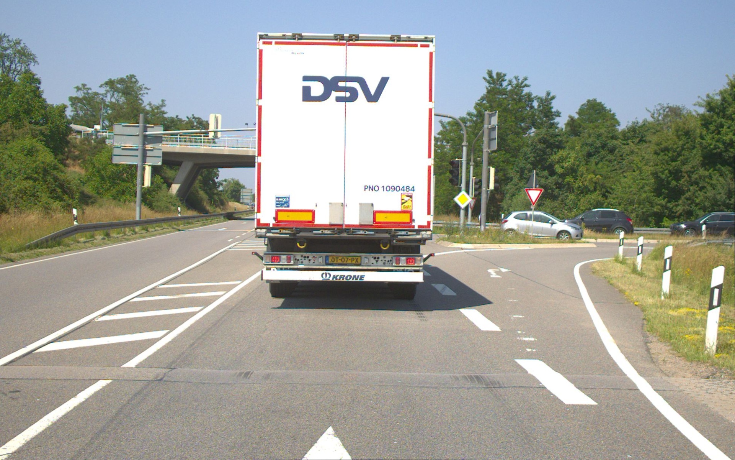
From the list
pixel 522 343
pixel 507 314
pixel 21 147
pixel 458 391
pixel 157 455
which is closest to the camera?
pixel 157 455

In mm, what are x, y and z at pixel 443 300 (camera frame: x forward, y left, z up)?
(21196, -1276, -1207)

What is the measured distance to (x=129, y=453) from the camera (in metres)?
8.02

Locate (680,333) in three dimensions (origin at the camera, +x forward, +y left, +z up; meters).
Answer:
(16.17, -3.88, -1.32)

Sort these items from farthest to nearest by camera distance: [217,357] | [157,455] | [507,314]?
[507,314] > [217,357] > [157,455]

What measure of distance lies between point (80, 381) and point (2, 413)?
1.65m

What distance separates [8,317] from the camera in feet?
55.8

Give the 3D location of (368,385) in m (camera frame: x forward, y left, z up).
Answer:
(11.21, -0.03, -1.36)

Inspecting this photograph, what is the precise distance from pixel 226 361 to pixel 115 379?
1.74 m

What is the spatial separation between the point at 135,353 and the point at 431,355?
3018mm

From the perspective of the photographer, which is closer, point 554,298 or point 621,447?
point 621,447

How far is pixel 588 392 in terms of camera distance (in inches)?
433

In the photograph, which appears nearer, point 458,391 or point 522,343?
point 458,391

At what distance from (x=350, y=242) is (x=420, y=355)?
8612 millimetres

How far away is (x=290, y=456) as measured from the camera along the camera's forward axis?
7.96 m

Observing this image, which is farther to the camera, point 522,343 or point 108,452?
point 522,343

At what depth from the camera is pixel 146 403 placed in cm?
984

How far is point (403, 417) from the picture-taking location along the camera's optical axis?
961 centimetres

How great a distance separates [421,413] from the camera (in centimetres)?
975

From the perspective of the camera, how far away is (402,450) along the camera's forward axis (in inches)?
326

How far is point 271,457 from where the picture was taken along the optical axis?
7935mm

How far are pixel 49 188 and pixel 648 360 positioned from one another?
49823 mm

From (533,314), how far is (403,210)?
240 cm
